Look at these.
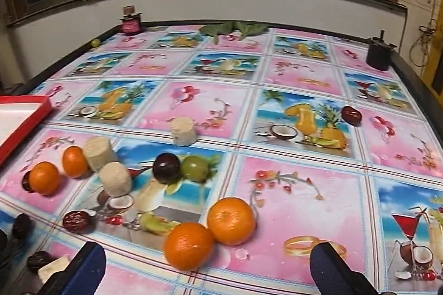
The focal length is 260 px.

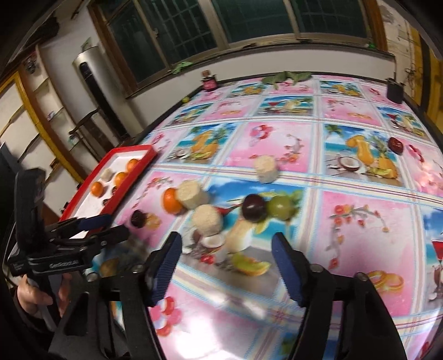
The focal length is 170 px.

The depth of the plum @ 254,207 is 16.5 centimetres.
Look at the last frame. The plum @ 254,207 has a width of 2.7 centimetres.
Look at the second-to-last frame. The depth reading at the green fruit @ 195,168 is 24.4 centimetres.
